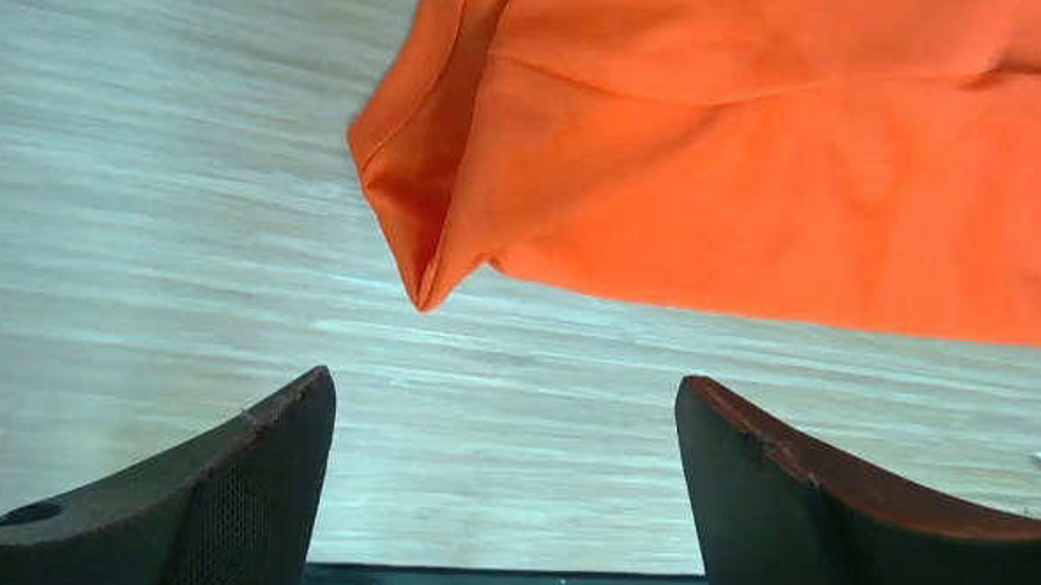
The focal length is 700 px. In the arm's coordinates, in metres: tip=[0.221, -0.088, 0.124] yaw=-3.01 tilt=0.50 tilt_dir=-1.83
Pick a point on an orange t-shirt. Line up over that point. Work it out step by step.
Orange t-shirt: at (750, 92)
Going straight down, the gripper lands at: (459, 253)
Gap right in the image ≈ 0.102 m
Gap up in the image ≈ 0.047 m
Image right, in the arm's axes = (cos(yaw), sin(yaw)) = (cos(-3.01), sin(-3.01)) = (-0.991, -0.131)
Image up, in the arm's axes = (-sin(yaw), cos(yaw)) = (0.131, -0.991)
Move = gap right * image right + gap up * image up = 0.102 * (-0.991, -0.131) + 0.047 * (0.131, -0.991) = (-0.095, -0.060) m
Goal = tip + move = (0.221, -0.088) + (-0.095, -0.060) = (0.126, -0.148) m
Length of the move = sqrt((-0.095)^2 + (-0.060)^2) = 0.112 m
Lined up before the move (within 0.02 m)? 0.112 >= 0.02, so no
